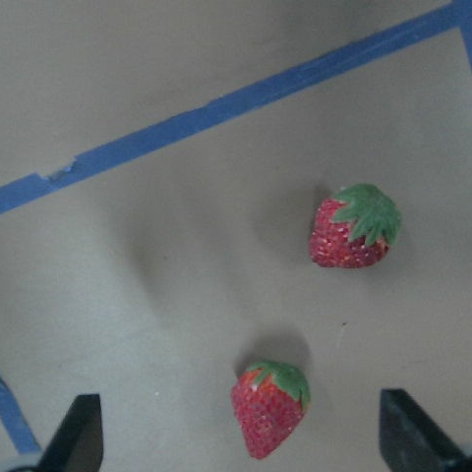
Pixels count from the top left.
### Would the strawberry @ (270,395) go between two walls 2 cm apart?
No.

### Report the depth value at the strawberry @ (270,395).
About 18.5 cm.

